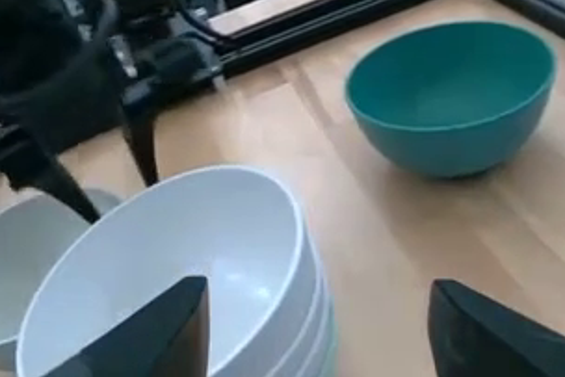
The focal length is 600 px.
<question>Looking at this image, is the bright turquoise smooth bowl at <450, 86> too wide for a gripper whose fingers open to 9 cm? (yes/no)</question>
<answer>Yes.</answer>
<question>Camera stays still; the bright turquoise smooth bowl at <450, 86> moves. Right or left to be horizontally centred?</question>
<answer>Left.</answer>
